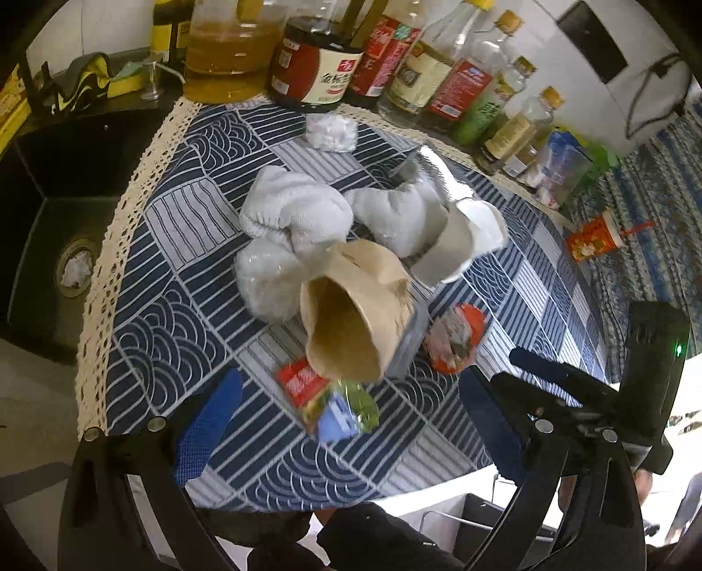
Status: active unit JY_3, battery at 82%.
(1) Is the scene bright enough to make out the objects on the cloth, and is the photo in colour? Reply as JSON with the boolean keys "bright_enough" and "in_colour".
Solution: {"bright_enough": true, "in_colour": true}
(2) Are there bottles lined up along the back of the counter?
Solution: Yes, there are.
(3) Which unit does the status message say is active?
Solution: The active unit is JY_3.
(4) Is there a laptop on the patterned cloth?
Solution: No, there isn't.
(5) Find the depth of the surface at (x=534, y=195).
Solution: It's 17.5 in away.
(6) Please compare the white paper cup at pixel (x=461, y=246) and the point at pixel (x=331, y=132) and say which is nearer to the camera.
Solution: The white paper cup is closer to the camera.
